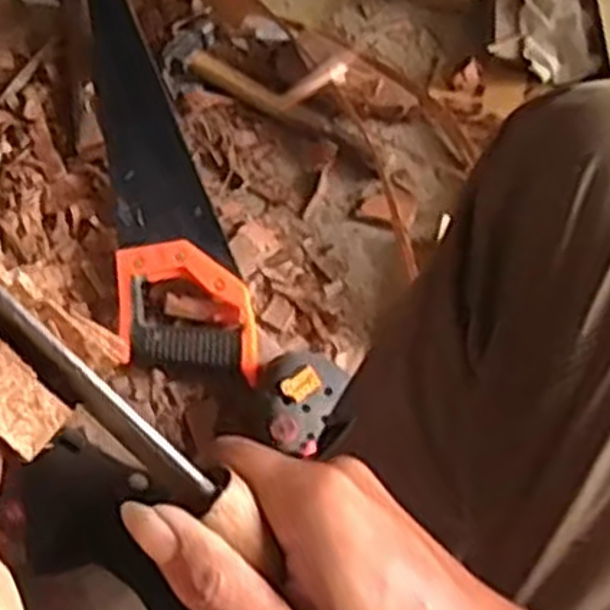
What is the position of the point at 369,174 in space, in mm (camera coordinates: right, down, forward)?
(58, -125, 870)

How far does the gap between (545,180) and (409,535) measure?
0.193 metres

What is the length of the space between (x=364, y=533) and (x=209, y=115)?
635 mm

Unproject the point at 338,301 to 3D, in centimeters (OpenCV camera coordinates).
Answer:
(2.8, -0.6, 84.8)

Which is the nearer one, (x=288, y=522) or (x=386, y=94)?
(x=288, y=522)

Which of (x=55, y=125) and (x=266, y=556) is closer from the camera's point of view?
(x=266, y=556)

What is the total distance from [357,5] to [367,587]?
75.1 centimetres

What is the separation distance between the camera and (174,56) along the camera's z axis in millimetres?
865

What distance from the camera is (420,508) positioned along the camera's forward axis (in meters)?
0.518

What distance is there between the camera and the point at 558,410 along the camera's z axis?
0.442m

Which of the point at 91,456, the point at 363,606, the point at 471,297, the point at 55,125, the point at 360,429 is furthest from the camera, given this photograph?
the point at 55,125

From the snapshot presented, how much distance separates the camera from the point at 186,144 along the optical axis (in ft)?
2.831

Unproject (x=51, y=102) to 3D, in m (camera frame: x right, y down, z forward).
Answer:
(-0.247, -0.197, 0.849)

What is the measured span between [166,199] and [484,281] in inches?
16.20

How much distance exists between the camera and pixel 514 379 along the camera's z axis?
0.464m

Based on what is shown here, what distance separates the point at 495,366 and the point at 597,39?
55.4cm

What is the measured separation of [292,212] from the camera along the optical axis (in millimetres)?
865

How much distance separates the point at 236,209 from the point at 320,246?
8.5cm

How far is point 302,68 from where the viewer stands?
881mm

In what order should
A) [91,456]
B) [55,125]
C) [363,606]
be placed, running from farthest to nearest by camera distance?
[55,125] > [91,456] > [363,606]

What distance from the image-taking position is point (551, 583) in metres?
0.416

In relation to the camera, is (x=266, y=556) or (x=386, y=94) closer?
(x=266, y=556)

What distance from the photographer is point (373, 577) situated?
30.0 centimetres
